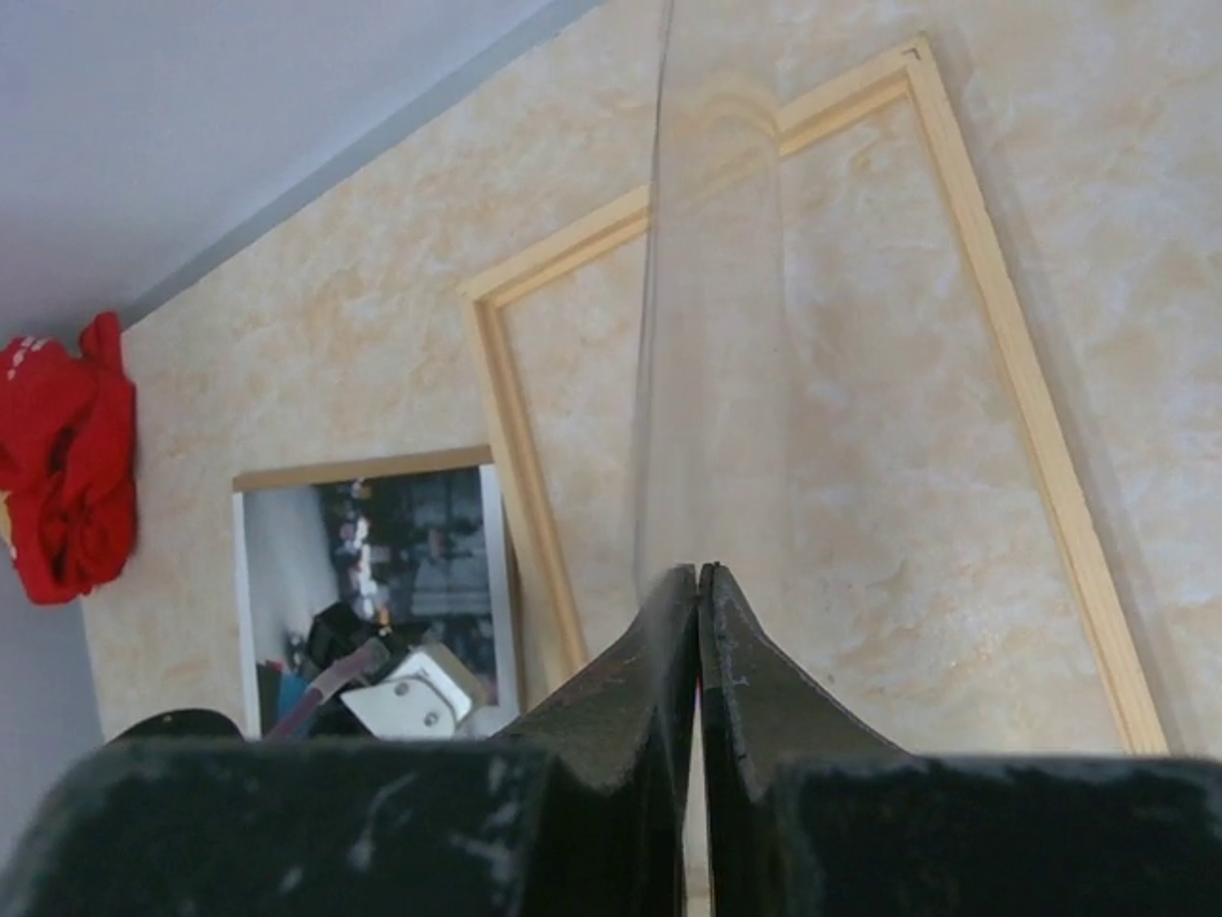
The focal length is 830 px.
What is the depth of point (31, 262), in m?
0.693
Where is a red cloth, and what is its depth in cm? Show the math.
Position in the image: (42, 411)
Edges: (25, 338), (96, 584)
Span in the image = √((96 - 25)² + (584 - 338)²) = 256 px
Real span ≈ 24.1 cm
Distance from the camera = focal length · real span / span in the image = 830 · 24.1 / 256 = 78.1 cm
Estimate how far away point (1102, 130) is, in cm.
39.6
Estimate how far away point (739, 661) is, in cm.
9.6
